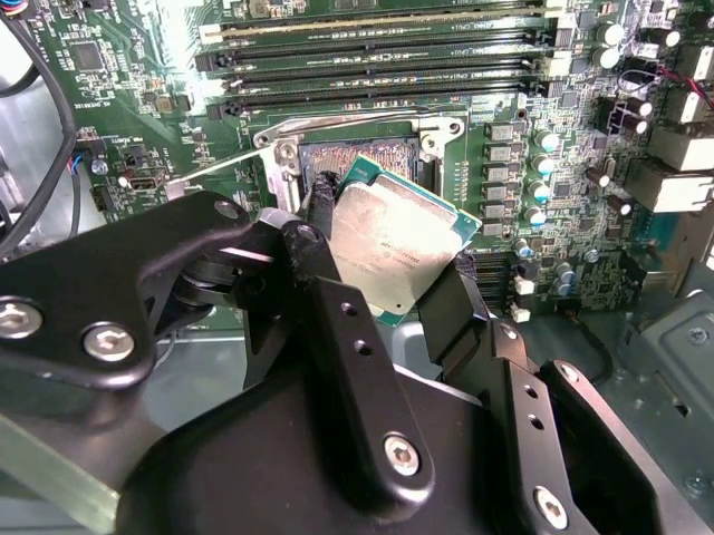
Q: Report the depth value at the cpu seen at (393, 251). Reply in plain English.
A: The cpu seen at (393, 251) has a depth from the camera of 144 mm.
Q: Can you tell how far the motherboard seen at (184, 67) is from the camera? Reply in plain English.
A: Relative to the camera, the motherboard seen at (184, 67) sits at a depth of 201 mm.
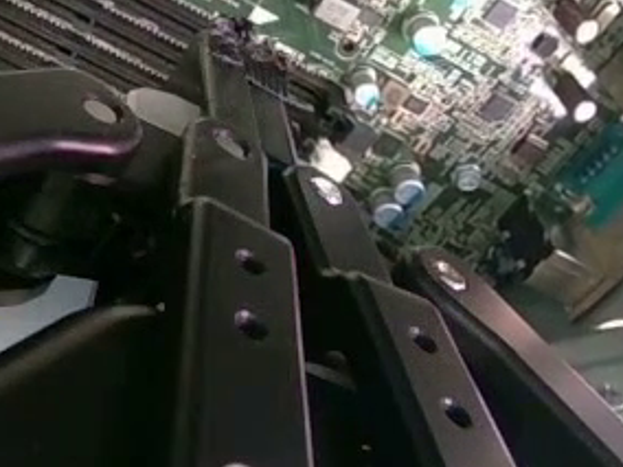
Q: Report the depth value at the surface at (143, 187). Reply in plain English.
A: The surface at (143, 187) has a depth from the camera of 110 mm.
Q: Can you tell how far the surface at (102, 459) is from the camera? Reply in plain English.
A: Relative to the camera, the surface at (102, 459) sits at a depth of 72 mm.
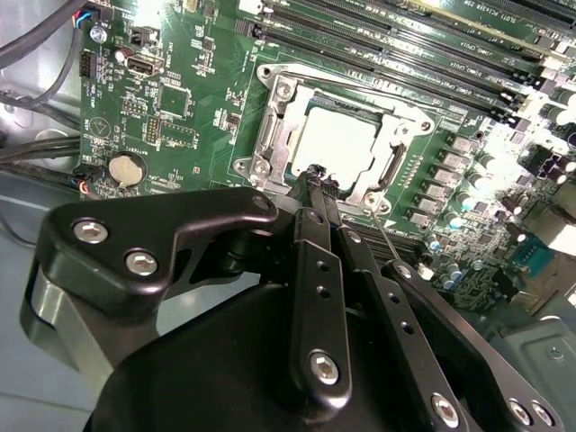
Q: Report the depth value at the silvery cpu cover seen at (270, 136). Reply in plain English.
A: The silvery cpu cover seen at (270, 136) has a depth from the camera of 200 mm.
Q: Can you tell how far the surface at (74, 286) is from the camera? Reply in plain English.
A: Relative to the camera, the surface at (74, 286) sits at a depth of 66 mm.
